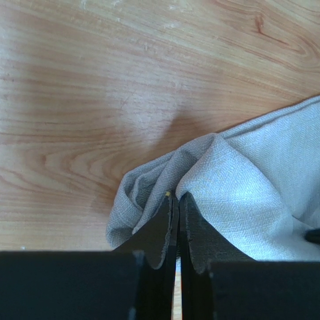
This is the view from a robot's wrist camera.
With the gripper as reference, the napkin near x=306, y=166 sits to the right.
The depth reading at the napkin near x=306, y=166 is 20.4 centimetres.
